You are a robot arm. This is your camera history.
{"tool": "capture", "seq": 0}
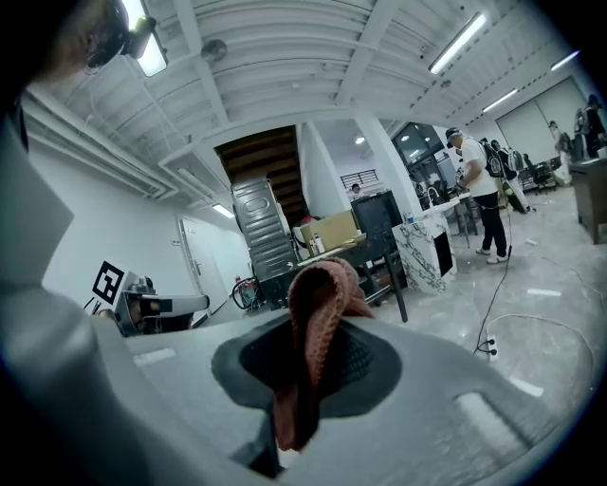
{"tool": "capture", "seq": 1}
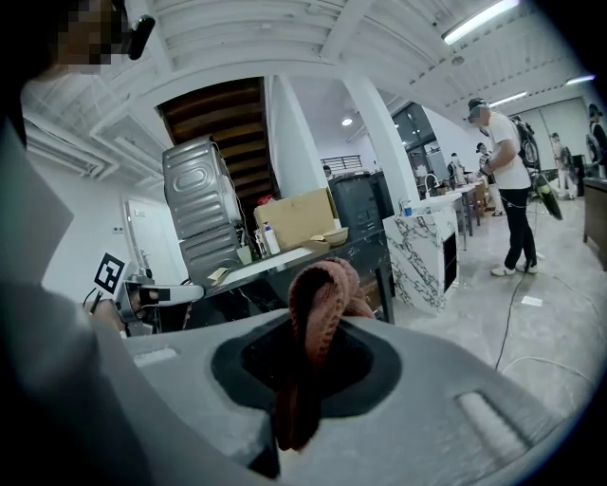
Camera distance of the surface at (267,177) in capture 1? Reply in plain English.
Seen from the camera, the surface at (267,177) in capture 1 lies at a depth of 246 centimetres.
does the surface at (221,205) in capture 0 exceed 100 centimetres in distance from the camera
Yes.
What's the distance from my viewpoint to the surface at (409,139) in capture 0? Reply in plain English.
The depth of the surface at (409,139) in capture 0 is 471 centimetres.
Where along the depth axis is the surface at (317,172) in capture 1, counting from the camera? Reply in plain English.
The camera's distance to the surface at (317,172) in capture 1 comes out to 124 centimetres.
